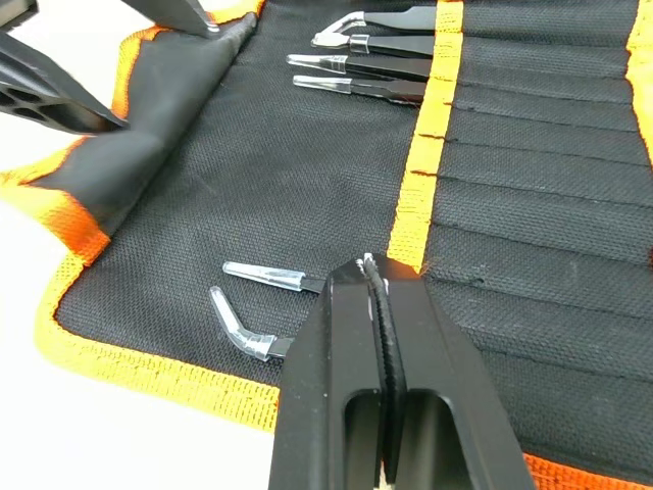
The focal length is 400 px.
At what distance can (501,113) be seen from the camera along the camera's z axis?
13.1 centimetres

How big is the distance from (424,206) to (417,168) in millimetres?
14

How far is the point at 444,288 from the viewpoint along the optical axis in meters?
0.098

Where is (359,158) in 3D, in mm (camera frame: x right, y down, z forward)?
(10, -26, 125)

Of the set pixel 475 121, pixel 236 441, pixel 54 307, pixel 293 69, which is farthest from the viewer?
pixel 293 69

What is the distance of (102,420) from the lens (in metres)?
0.091

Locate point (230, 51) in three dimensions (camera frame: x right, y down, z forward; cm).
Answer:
(-4.1, -8.0, 16.8)

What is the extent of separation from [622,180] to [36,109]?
182mm

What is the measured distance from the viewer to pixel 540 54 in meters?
0.145

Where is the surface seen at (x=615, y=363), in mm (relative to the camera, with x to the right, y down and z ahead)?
(63, 27, 85)

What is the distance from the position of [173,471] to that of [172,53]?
0.494 ft

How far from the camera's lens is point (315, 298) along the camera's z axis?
102 mm

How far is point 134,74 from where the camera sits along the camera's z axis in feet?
0.510

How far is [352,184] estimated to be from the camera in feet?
0.390

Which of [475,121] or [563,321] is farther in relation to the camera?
[475,121]

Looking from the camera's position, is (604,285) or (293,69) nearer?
(604,285)

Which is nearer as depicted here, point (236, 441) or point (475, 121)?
point (236, 441)

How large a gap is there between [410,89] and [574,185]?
0.206 ft

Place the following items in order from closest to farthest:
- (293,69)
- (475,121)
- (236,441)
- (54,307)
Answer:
(236,441), (54,307), (475,121), (293,69)

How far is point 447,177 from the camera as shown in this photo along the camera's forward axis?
0.117 meters

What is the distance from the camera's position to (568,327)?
90mm

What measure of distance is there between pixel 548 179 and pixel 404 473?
0.090 m

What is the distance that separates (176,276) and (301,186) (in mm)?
44
